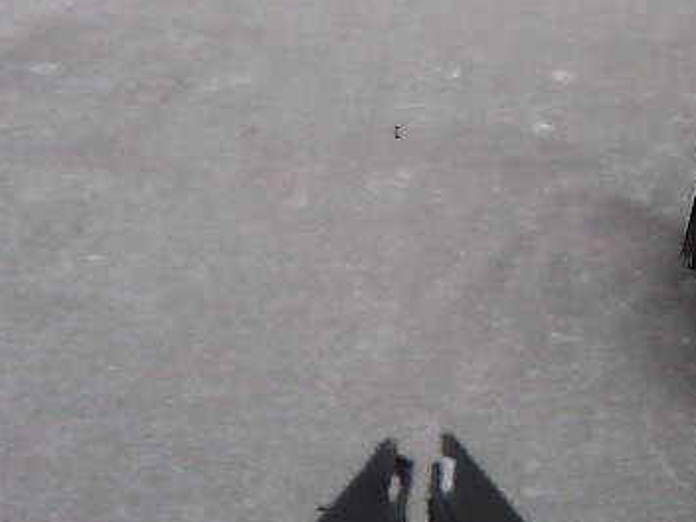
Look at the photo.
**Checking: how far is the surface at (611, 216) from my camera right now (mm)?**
Roughly 395 millimetres.

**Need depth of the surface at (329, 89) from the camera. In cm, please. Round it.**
About 52 centimetres from the camera.

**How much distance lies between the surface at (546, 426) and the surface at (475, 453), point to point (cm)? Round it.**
The distance is about 3 centimetres.

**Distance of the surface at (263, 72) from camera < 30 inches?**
yes

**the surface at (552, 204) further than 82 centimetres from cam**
no

